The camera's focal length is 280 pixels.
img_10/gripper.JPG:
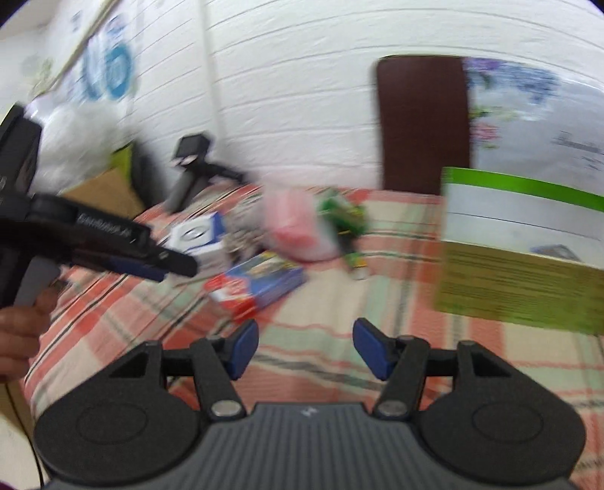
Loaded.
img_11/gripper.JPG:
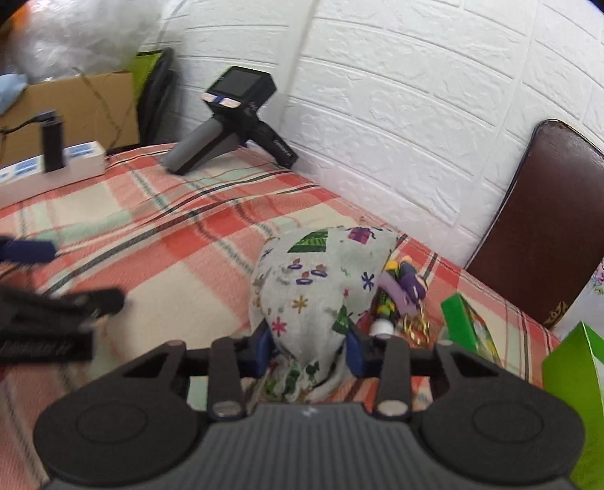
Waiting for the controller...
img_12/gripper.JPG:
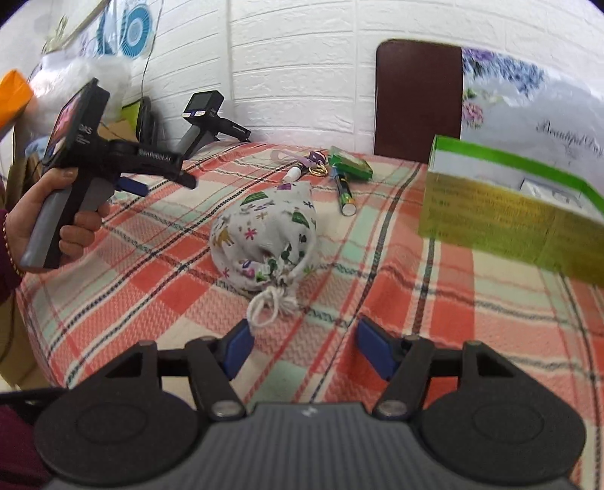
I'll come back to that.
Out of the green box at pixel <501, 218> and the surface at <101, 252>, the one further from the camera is the surface at <101, 252>.
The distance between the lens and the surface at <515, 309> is 169 mm.
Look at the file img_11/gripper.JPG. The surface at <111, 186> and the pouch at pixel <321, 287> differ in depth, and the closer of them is the pouch at pixel <321, 287>.
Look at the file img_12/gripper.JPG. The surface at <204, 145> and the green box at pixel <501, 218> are 604 mm apart.
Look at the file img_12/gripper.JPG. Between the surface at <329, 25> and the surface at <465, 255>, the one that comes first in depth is the surface at <465, 255>.
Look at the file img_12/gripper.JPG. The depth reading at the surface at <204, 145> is 579 mm.
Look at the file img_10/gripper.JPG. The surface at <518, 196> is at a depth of 290 mm.
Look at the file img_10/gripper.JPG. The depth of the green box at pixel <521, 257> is 152 mm.
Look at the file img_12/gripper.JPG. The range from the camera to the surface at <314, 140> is 586 mm.
